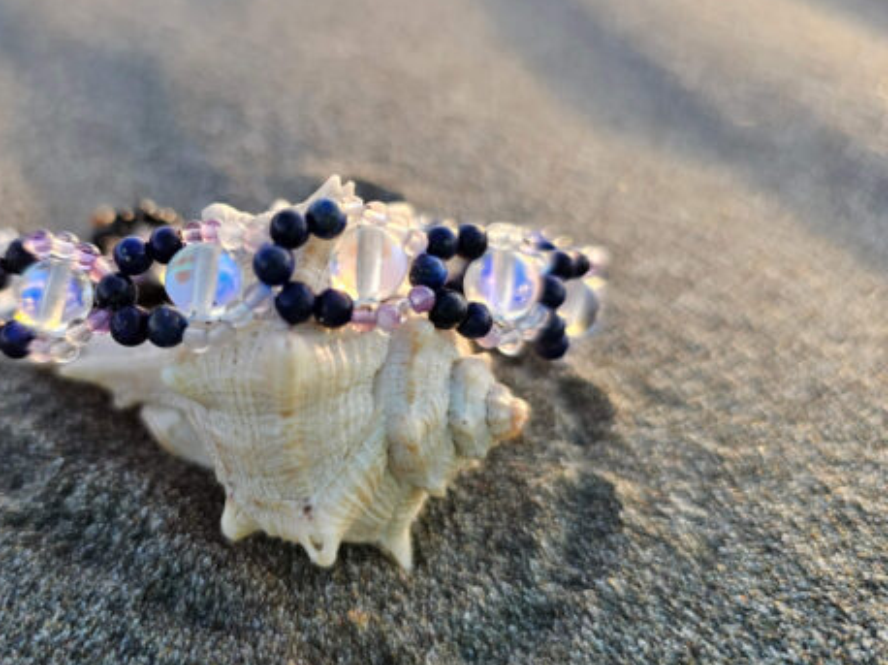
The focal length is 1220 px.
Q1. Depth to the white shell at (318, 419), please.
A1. Somewhere near 11.4 centimeters.

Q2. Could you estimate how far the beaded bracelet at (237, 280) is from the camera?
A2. Its depth is about 11.1 centimeters.

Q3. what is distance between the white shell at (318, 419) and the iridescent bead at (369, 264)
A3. roughly 1.5 centimeters

